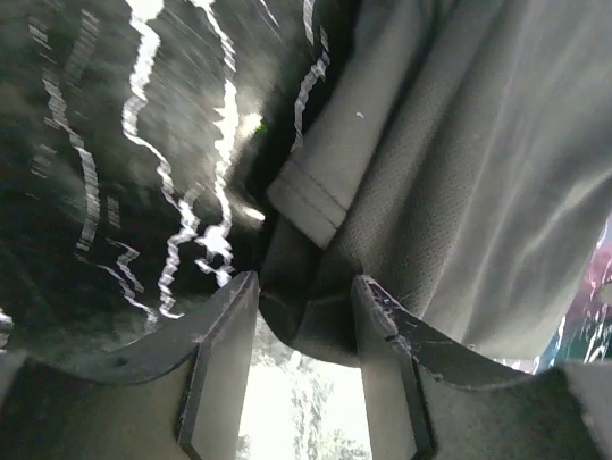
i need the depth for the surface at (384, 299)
0.118 m
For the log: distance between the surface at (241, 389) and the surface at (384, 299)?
0.046 m
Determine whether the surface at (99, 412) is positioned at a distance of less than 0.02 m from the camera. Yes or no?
no
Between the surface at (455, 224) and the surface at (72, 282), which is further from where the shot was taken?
the surface at (455, 224)
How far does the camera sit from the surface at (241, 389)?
0.120 m
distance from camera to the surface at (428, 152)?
0.153 m
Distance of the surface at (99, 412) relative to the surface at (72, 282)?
0.079 m
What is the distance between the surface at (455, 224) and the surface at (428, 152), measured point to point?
0.027 m
